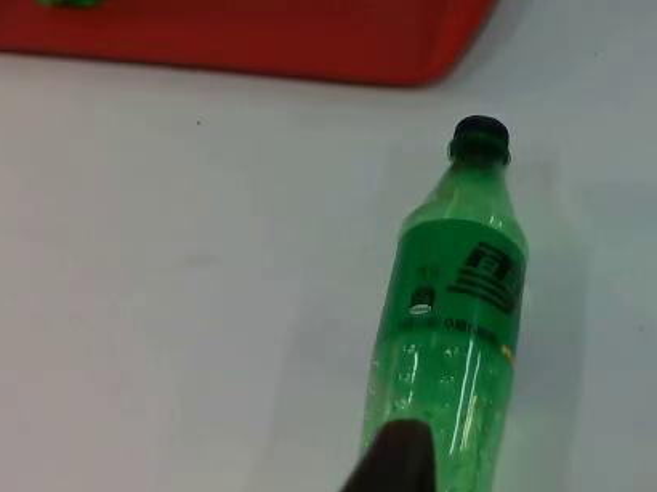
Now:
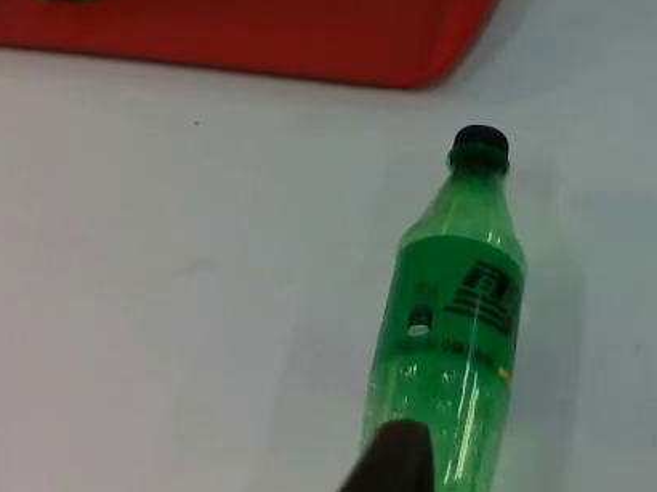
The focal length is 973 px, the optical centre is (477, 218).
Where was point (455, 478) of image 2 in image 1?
[460, 450]
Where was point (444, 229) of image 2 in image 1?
[447, 214]
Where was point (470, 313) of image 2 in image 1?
[472, 292]
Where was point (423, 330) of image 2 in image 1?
[426, 309]
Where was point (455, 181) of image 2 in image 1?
[457, 171]
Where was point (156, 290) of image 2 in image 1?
[158, 283]
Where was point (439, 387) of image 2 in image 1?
[442, 363]
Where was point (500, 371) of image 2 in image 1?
[503, 349]
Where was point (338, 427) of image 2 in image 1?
[342, 413]
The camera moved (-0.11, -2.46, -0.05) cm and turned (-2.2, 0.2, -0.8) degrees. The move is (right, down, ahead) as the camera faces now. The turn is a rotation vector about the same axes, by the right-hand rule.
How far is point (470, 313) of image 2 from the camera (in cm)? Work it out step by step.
In image 1: (472, 292)
Lens distortion: small
Without the rotation = (472, 292) rotated by (2.2, -0.2, 0.8) degrees = (468, 254)
Shift in y = 254 - 313 = -59 px
Pixels from centre = 254 - 218 = 36 px
Depth = (focal length * move down - pixels from centre * move ahead) / shift = (973 * (-2.46) - 36 * (-0.05)) / (-59) = (-2393.58 - (-1.8)) / (-59) = -2391.78 / (-59) = 40.5 cm
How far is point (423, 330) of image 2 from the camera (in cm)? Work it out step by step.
In image 1: (426, 309)
Lens distortion: small
Without the rotation = (426, 309) rotated by (2.2, -0.2, 0.8) degrees = (422, 271)
Shift in y = 271 - 330 = -59 px
Pixels from centre = 271 - 218 = 53 px
Depth = (focal length * move down - pixels from centre * move ahead) / shift = (973 * (-2.46) - 53 * (-0.05)) / (-59) = (-2393.58 - (-2.65)) / (-59) = -2390.93 / (-59) = 40.5 cm
